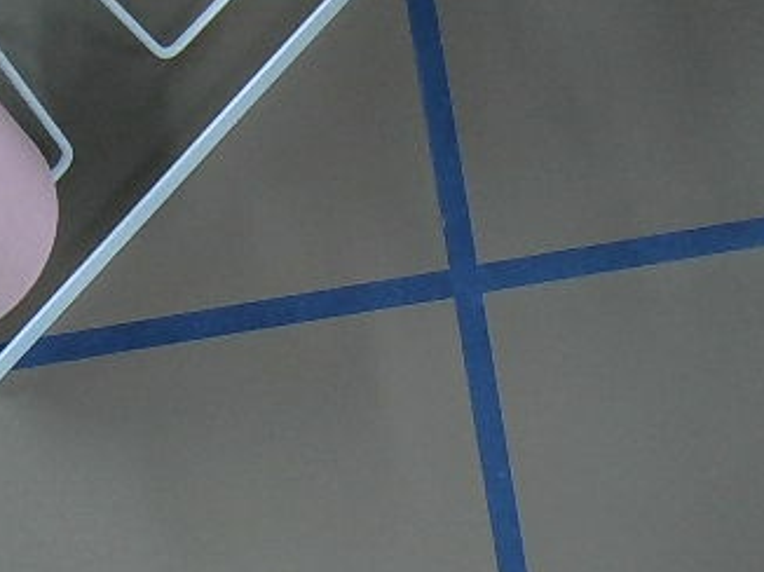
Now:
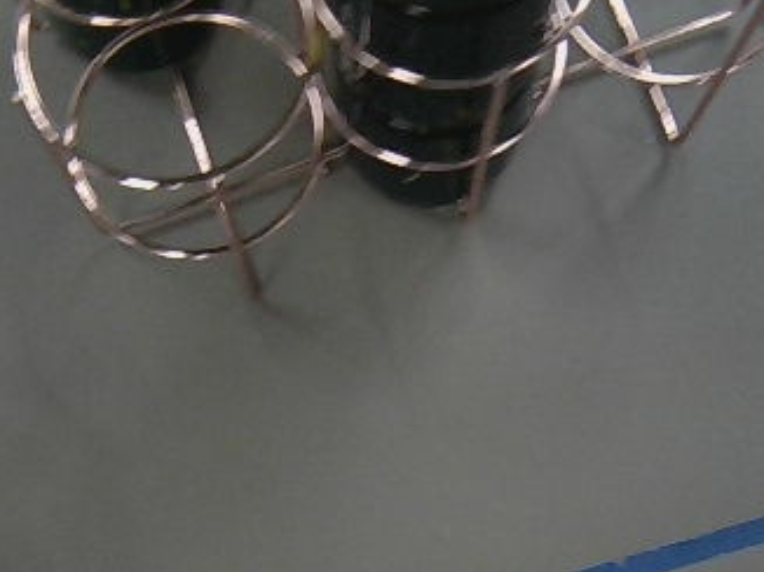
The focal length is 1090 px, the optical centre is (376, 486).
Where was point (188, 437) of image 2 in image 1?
out of view
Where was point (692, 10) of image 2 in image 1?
out of view
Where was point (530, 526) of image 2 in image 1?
out of view
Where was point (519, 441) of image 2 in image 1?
out of view
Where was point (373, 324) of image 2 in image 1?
out of view
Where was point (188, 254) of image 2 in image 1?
out of view
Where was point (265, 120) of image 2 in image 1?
out of view
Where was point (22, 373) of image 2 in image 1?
out of view
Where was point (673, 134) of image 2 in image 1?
out of view
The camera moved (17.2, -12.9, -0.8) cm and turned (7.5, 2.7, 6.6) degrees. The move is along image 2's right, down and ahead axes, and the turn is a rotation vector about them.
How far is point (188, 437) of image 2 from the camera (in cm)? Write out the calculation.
In image 1: out of view, so can't triangulate
Depth by eye: about 41.2 cm
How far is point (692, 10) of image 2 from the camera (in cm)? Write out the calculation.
In image 1: out of view, so can't triangulate
Depth by eye: about 43.8 cm
